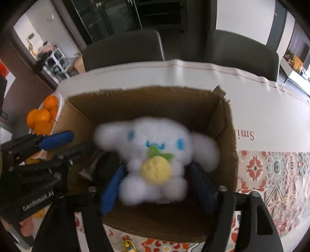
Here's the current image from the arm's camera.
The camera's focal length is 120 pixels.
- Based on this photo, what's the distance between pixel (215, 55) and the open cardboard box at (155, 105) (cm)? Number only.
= 37.5
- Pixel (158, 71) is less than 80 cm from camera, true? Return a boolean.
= True
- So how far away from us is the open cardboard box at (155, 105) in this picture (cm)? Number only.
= 15.2
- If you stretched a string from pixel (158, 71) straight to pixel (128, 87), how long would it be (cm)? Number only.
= 11.3
